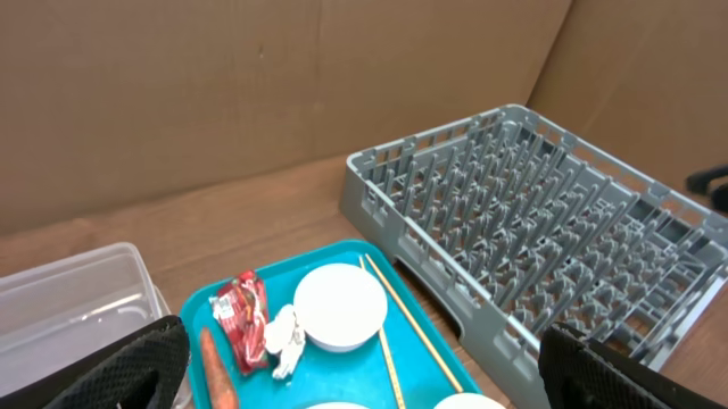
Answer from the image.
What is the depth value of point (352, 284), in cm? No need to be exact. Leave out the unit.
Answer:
50
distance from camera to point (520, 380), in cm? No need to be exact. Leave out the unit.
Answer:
44
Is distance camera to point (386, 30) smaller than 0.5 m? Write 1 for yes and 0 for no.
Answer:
0
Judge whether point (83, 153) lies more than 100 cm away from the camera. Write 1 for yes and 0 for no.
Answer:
0
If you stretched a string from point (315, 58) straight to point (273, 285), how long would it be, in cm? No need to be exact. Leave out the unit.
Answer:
38
